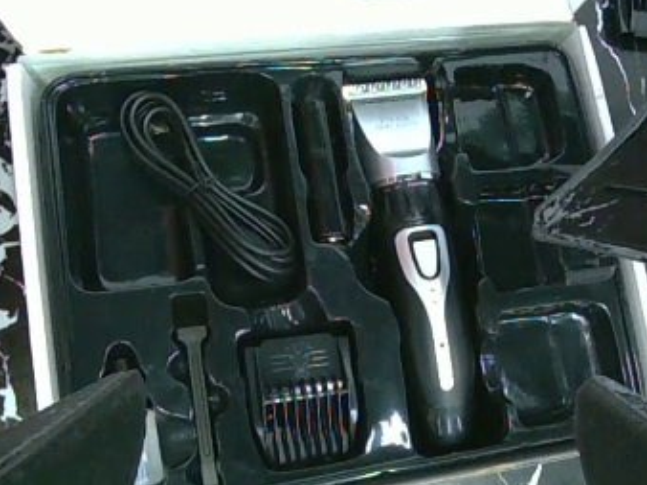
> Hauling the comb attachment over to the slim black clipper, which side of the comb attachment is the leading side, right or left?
right
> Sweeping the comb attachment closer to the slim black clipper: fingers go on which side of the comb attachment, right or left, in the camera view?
left
